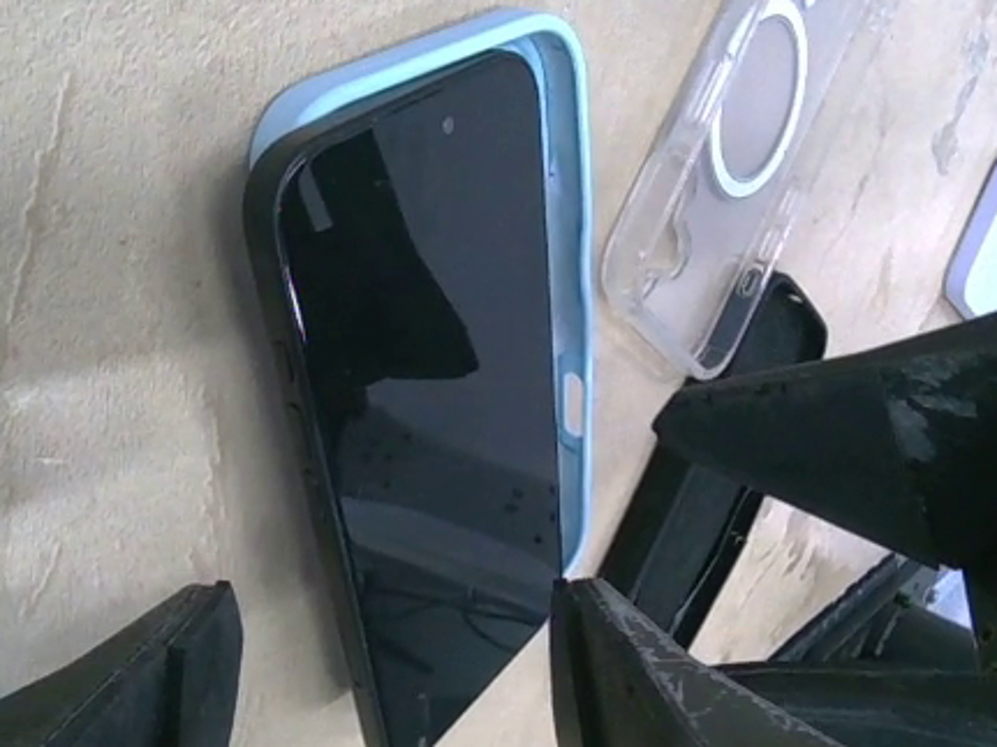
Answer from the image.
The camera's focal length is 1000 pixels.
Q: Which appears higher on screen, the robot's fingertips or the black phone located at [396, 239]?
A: the black phone located at [396, 239]
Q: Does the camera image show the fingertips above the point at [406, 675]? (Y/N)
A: Y
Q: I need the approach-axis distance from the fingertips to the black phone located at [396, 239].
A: 0.068m
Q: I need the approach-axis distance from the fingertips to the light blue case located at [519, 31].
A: 0.106m
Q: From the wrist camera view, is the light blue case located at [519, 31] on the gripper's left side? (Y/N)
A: N
